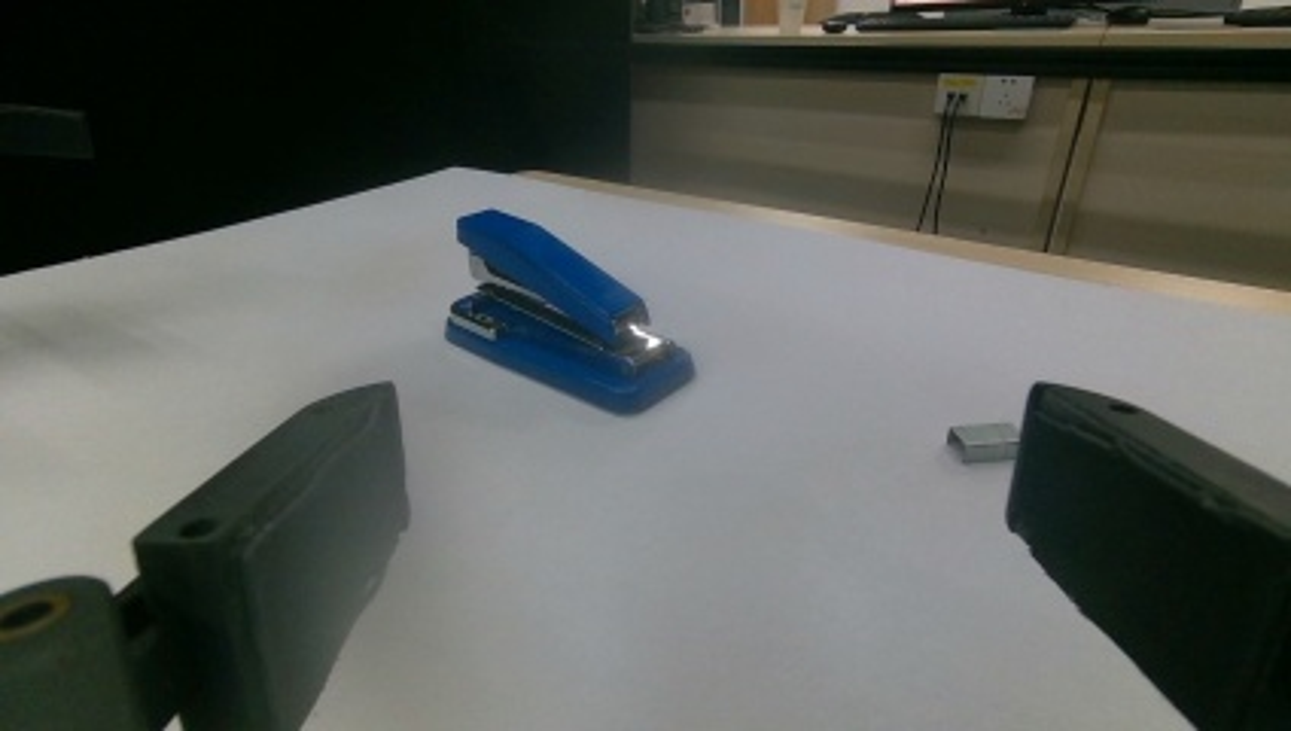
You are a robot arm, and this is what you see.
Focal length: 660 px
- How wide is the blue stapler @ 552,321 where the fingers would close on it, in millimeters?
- 56 millimeters.
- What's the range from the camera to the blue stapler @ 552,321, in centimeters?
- 30.6 centimeters.
